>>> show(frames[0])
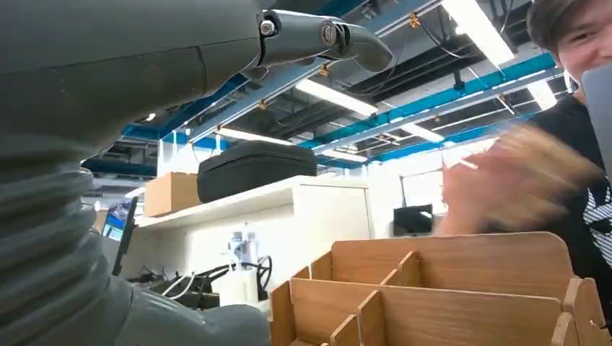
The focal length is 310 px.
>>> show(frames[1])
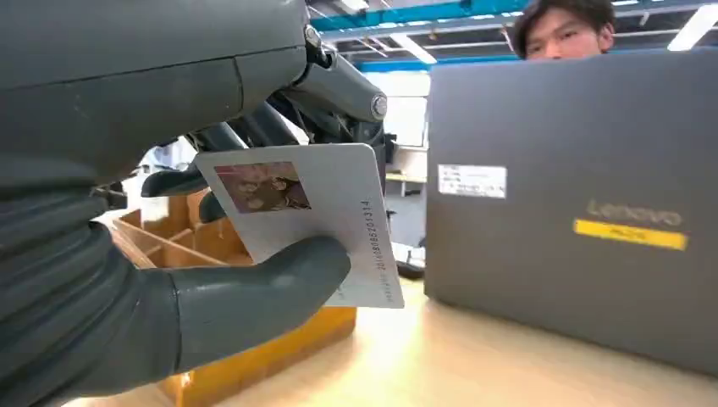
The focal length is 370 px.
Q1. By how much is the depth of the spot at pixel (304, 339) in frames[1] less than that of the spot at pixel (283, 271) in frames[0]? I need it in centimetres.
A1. 43.9 cm.

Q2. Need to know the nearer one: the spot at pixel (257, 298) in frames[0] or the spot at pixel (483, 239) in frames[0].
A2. The spot at pixel (483, 239) in frames[0].

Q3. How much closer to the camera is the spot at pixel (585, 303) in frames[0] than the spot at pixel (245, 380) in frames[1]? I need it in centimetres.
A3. 11.7 cm.

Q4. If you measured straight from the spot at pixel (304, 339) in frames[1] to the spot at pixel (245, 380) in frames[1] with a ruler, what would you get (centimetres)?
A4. 5.6 cm.

